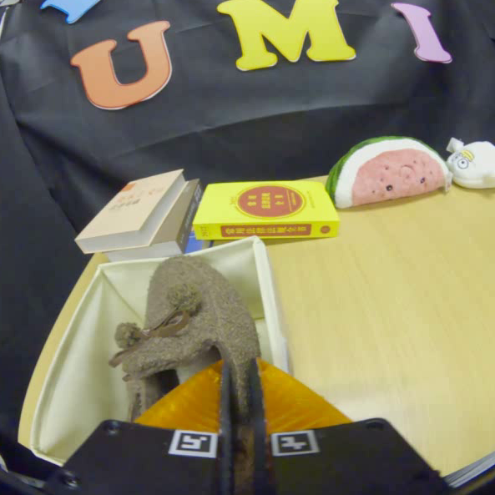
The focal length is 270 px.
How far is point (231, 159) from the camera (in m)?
0.780
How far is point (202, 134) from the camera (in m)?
0.729
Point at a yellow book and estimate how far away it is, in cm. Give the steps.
Pixel: (265, 209)
Opposite edges: (197, 211), (334, 208)
Apparent size = √((334 - 197)² + (211 - 208)²) = 137 px
Actual size ≈ 26.4 cm
Depth = focal length · actual size / apparent size = 270 · 26.4 / 137 = 52.0 cm
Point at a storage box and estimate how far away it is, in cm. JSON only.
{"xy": [84, 390], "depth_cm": 17.3}
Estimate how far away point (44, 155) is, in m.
0.690
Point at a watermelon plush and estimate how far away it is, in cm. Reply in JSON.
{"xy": [388, 169], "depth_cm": 48.3}
